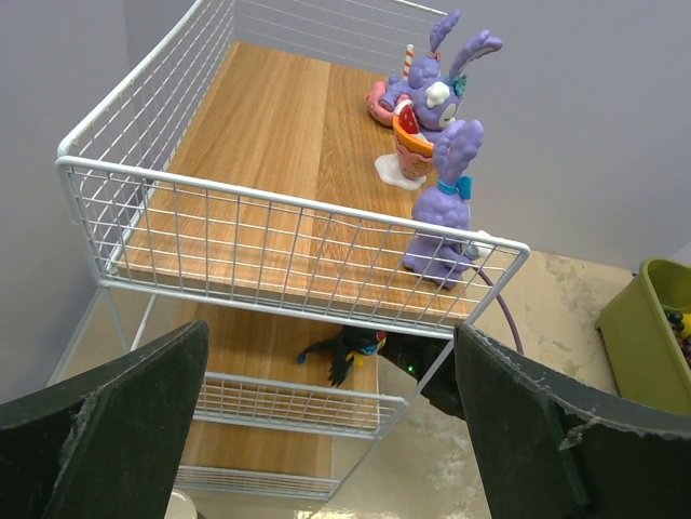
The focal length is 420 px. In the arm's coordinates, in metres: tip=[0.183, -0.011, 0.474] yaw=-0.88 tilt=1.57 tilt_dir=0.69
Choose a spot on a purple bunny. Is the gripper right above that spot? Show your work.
Purple bunny: pixel (439, 205)
Spot straight below the gripper: (304, 396)
Offset right in the picture ≈ 0.056 m
Offset up in the picture ≈ 0.086 m
Picture right, in the arm's axes = (cos(yaw), sin(yaw)) = (cos(-0.88), sin(-0.88)) = (0.637, -0.771)
Picture up, in the arm's axes = (-sin(yaw), cos(yaw)) = (0.771, 0.637)
Move = offset right * picture right + offset up * picture up = 0.056 * (0.637, -0.771) + 0.086 * (0.771, 0.637) = (0.102, 0.012) m
Target = tip + move = (0.183, -0.011) + (0.102, 0.012) = (0.285, 0.001) m
Length of the move = sqrt(0.102^2 + 0.012^2) = 0.103 m
Lined up (within 0.02 m)? 0.103 >= 0.02, so no
